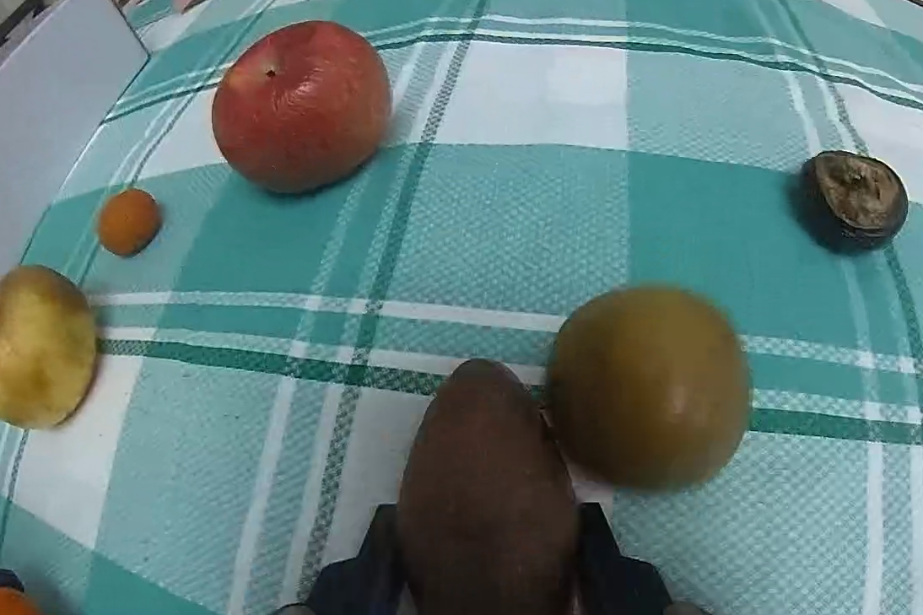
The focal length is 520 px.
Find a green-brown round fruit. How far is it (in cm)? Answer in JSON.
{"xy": [650, 388], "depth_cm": 9.4}
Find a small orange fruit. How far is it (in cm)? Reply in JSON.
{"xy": [126, 222], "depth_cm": 18.0}
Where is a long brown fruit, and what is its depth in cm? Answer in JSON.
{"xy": [491, 555], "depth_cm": 9.5}
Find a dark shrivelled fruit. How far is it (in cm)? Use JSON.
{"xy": [855, 202], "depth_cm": 12.6}
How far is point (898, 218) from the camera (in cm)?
12.4
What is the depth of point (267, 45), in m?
0.147
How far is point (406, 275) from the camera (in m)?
0.161
